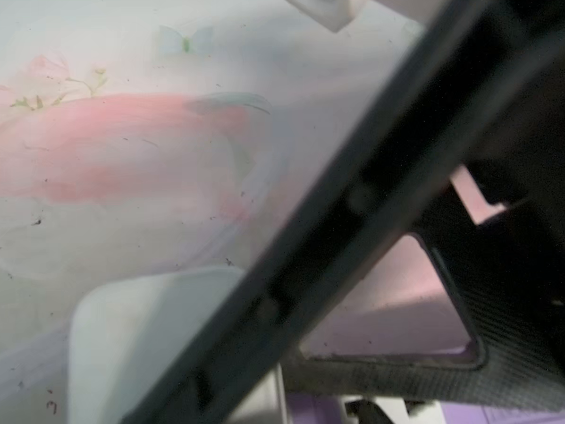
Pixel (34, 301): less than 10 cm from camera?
No.

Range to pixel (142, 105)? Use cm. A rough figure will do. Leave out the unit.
19

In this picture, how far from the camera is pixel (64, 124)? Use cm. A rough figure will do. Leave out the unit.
18

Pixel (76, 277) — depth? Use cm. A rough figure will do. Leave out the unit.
14

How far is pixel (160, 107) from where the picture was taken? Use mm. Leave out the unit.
192

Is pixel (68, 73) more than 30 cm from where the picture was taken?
No.

